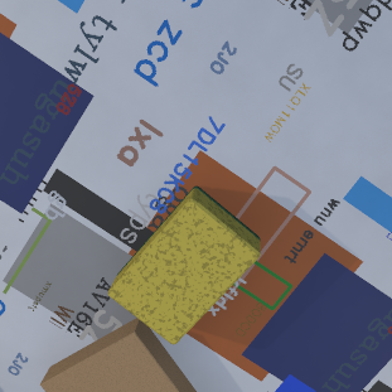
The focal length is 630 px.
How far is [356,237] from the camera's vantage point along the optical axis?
0.493m

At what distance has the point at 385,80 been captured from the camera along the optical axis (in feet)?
1.498

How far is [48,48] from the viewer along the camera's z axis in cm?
47.4

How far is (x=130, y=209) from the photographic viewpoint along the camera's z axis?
0.505 m

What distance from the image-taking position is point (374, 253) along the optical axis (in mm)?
496

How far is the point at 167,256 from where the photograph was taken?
18.65 inches

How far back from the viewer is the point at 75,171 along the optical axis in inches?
19.69

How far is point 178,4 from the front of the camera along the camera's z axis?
0.456m
